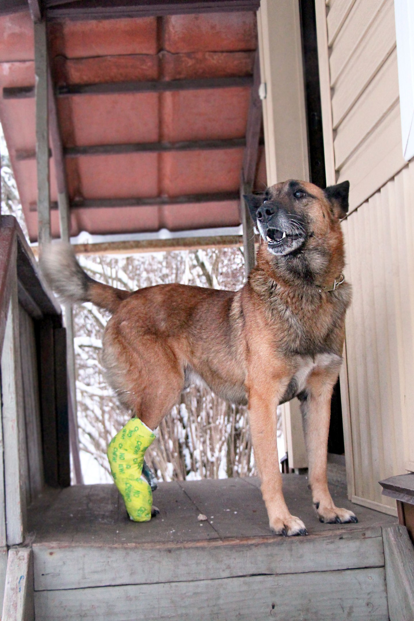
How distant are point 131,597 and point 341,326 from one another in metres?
1.32

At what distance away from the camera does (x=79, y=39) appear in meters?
5.14

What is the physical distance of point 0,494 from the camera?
2.09 meters

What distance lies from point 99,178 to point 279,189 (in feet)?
14.2

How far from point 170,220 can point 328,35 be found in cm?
408

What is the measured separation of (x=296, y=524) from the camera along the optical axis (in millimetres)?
2066

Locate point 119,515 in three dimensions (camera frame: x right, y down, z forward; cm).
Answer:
(-41, 96, 268)

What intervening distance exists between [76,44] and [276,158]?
256 cm

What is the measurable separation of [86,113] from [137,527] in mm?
4636

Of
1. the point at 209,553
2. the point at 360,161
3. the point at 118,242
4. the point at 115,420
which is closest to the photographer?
the point at 209,553

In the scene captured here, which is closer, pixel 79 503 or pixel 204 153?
pixel 79 503

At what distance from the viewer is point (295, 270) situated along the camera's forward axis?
7.97ft

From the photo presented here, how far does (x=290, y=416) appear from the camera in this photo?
371cm

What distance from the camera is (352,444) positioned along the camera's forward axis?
2701 mm

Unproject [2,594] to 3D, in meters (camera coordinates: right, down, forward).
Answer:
(-0.71, 0.99, 2.00)

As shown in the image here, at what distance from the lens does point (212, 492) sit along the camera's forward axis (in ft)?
10.6

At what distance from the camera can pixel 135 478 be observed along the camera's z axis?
8.08 feet

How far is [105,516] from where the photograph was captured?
2.65m

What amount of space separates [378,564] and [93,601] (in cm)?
99

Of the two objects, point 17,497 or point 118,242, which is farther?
point 118,242

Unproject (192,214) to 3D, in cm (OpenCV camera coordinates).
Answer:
(-18, -112, 672)

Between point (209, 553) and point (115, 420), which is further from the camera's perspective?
point (115, 420)

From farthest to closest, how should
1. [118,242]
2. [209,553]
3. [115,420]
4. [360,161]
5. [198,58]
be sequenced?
[115,420]
[118,242]
[198,58]
[360,161]
[209,553]
